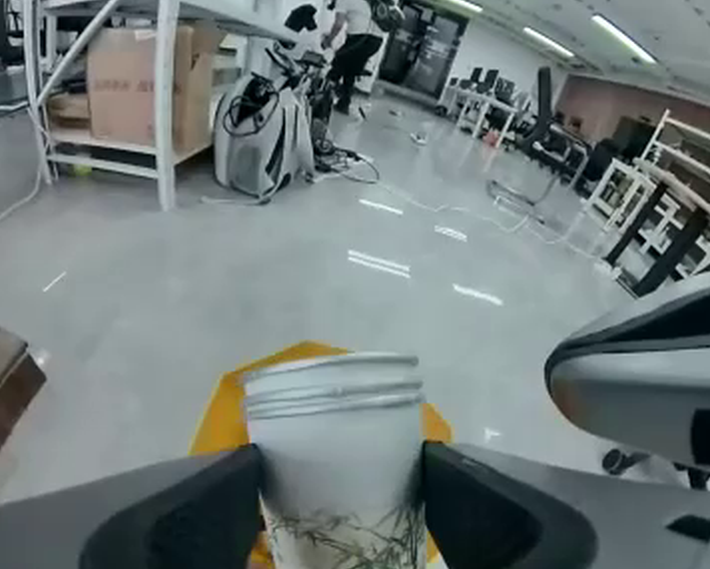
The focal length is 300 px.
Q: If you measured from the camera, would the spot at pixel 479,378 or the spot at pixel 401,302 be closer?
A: the spot at pixel 479,378
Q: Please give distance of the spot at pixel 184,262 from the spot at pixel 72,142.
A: 0.719m
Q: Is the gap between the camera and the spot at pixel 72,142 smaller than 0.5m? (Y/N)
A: N
